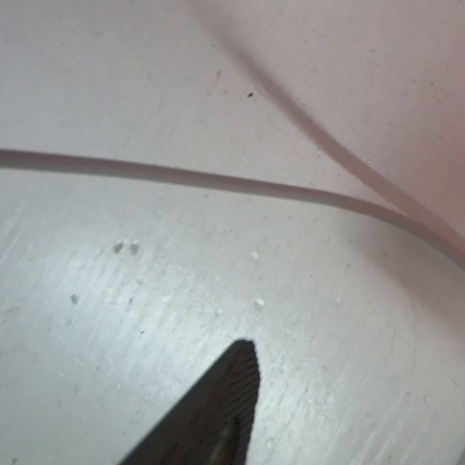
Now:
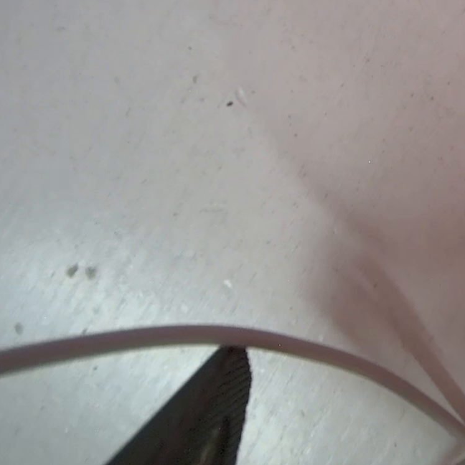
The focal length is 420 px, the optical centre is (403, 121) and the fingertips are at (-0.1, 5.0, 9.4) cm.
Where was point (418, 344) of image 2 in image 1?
[428, 302]
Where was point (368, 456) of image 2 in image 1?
[384, 404]
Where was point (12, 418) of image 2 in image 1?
[72, 377]
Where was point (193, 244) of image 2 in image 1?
[223, 221]
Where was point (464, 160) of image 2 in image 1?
[462, 137]
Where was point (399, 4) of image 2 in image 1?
out of view
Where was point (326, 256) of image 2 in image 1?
[341, 228]
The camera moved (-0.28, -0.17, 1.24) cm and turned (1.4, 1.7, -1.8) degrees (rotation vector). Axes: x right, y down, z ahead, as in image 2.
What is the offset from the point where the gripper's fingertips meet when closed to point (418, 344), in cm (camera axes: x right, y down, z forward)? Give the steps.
Match in image 1: (428, 302)
Lens distortion: small
Corrected for the turn = (428, 302) rotated by (-1.4, -1.7, 1.8) degrees = (410, 315)
Disparity in y = 315 − 344 = -29 px
Pixels from centre = 315 − 121 = 194 px
Depth = (focal length × move down − pixels from centre × move ahead) / disparity = (420 × (-0.17) − 194 × 1.24) / (-29) = (-71.4 − 240.56) / (-29) = -311.96 / (-29) = 10.8 cm
Right of the camera ≈ 0.4 cm
Down from the camera ≈ 5.4 cm
Offset = (right, down, depth) − fingertips = (0.4, 5.4, 10.8) − (-0.1, 5.0, 9.4) = (0.5, 0.4, 1.4) cm
Between the fingers? maybe
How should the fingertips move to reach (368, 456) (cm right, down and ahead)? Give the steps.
Match in image 1: (384, 404)
Lens distortion: small
Corrected for the turn = (384, 404) rotated by (-1.4, -1.7, 1.8) degrees = (362, 419)
Disparity in y = 419 − 456 = -37 px
Pixels from centre = 419 − 121 = 298 px
Depth = (focal length × move down − pixels from centre × move ahead) / disparity = (420 × (-0.17) − 298 × 1.24) / (-37) = (-71.4 − 369.52) / (-37) = -440.92 / (-37) = 11.9 cm
Right of the camera ≈ -1.0 cm
Down from the camera ≈ 8.9 cm
Offset = (right, down, depth) − fingertips = (-1.0, 8.9, 11.9) − (-0.1, 5.0, 9.4) = (-0.9, 3.9, 2.5) cm
Between the fingers? no
